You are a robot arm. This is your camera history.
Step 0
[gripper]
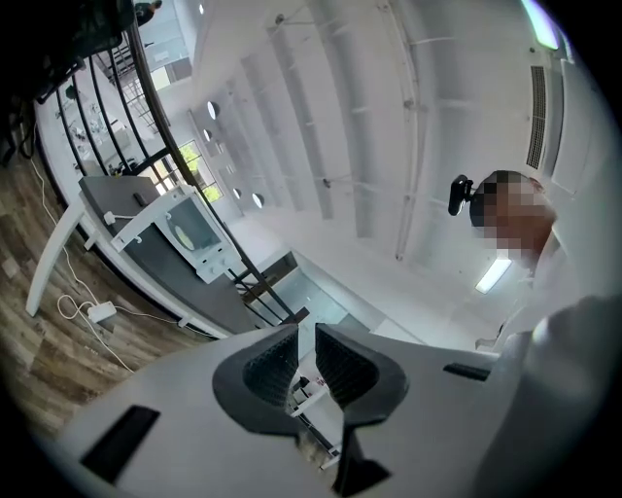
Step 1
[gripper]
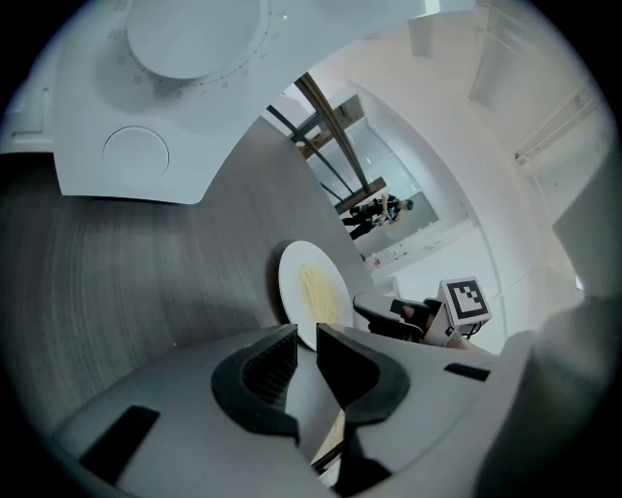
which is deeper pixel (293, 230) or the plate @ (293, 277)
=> pixel (293, 230)
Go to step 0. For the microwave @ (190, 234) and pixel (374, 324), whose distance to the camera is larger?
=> pixel (374, 324)
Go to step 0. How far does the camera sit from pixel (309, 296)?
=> 5.27 m
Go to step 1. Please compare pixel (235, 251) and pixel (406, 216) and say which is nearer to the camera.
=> pixel (235, 251)
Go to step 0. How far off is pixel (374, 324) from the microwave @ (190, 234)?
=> 4.32 m
